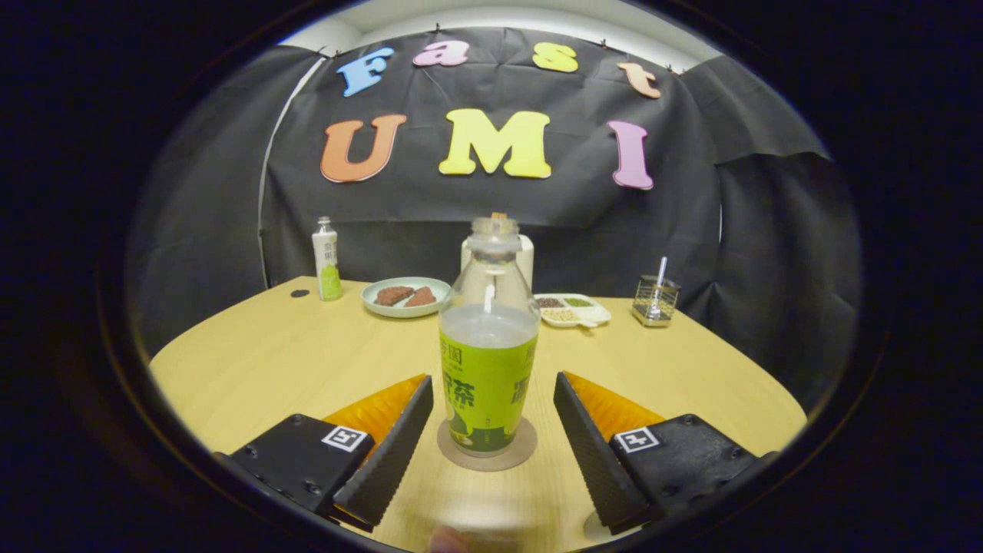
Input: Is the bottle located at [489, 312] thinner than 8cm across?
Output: yes
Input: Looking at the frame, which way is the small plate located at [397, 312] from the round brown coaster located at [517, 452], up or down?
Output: up
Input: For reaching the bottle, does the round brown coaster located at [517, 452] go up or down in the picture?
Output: up
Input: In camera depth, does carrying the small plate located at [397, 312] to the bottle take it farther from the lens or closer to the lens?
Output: closer
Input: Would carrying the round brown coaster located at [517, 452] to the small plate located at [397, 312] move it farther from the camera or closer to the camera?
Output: farther
